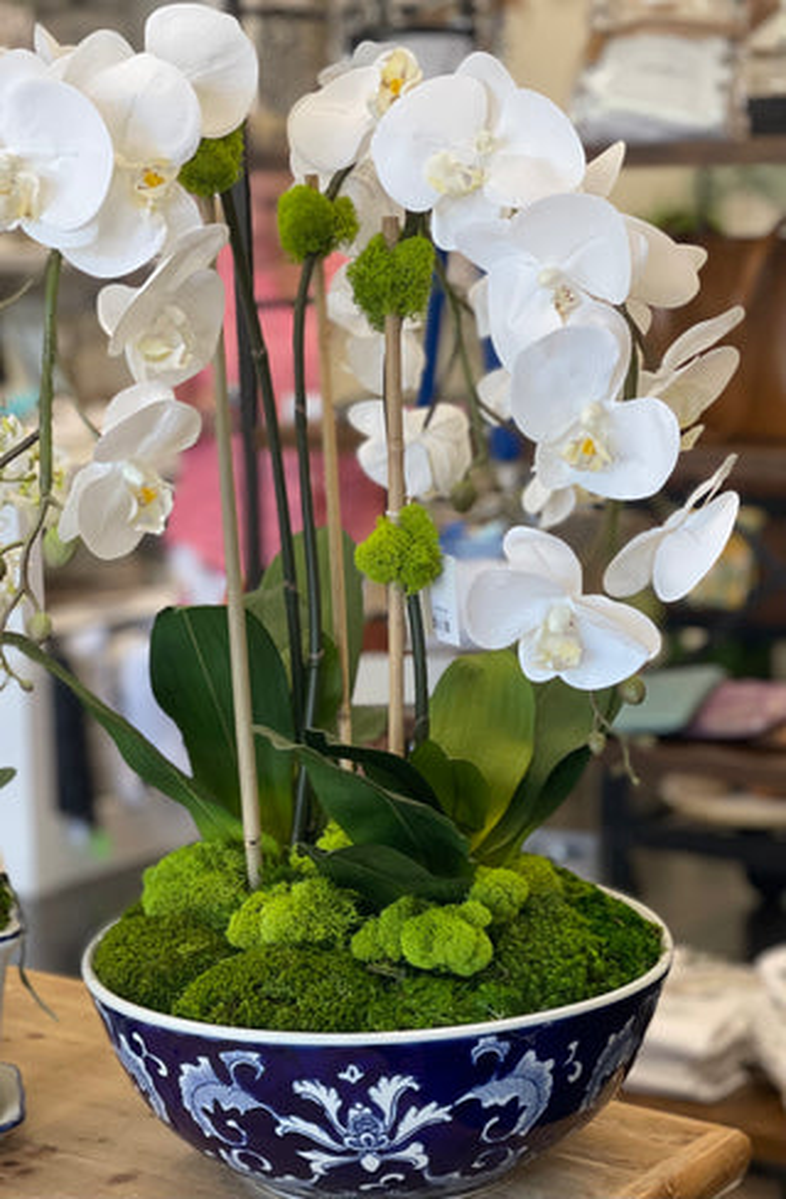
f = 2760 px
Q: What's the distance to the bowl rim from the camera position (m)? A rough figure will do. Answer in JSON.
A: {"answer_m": 1.5}
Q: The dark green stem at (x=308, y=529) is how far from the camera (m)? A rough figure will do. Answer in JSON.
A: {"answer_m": 1.7}
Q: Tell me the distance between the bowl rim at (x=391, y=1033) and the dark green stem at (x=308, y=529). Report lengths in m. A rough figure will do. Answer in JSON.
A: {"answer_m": 0.3}
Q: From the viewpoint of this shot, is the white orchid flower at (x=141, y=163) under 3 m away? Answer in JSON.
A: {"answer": true}
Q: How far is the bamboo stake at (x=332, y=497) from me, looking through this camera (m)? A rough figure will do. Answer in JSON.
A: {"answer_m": 1.7}
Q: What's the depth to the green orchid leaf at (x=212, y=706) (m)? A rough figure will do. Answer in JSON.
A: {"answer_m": 1.7}
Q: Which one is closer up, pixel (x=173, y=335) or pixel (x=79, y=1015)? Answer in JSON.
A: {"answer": "pixel (x=173, y=335)"}
